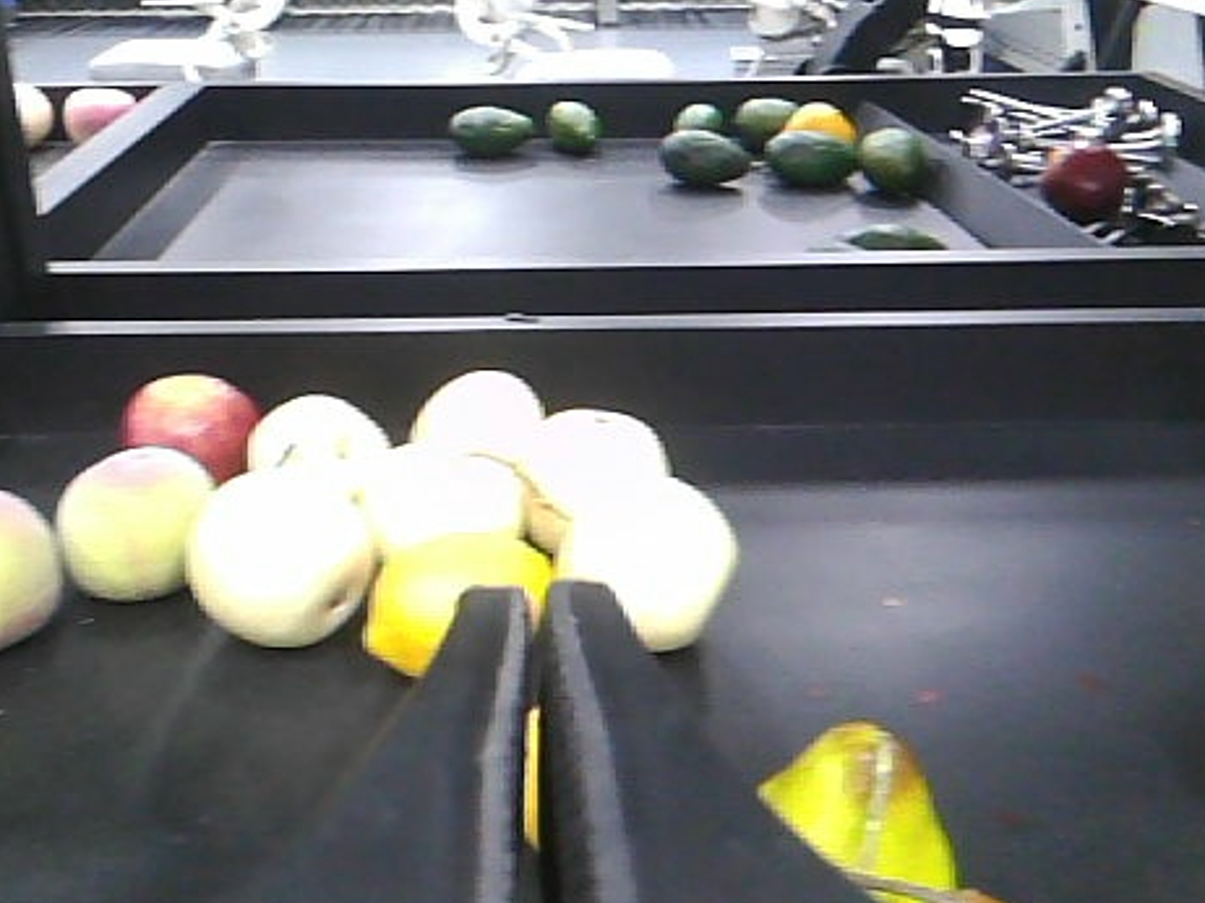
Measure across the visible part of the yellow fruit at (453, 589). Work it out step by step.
Actual span ≈ 8.5 cm
Edges: (367, 632), (535, 549)
Apparent span = √((535 − 367)² + (632 − 549)²) = 187 px
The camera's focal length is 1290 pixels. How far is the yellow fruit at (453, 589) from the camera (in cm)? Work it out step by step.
Distance from the camera = focal length × actual span ÷ apparent span = 1290 × 8.5 ÷ 187 = 58.6 cm
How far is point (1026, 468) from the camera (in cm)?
78.1
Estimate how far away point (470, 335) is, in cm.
82.2
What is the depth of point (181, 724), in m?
0.569
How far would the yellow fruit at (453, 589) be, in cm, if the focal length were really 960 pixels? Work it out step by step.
Distance from the camera = focal length × actual span ÷ apparent span = 960 × 8.5 ÷ 187 = 43.6 cm
